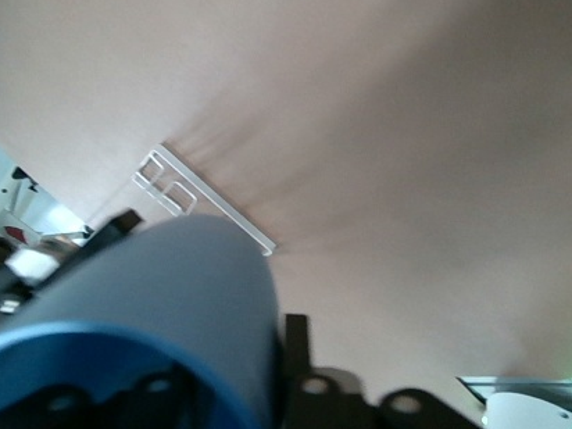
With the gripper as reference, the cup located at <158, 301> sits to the left.
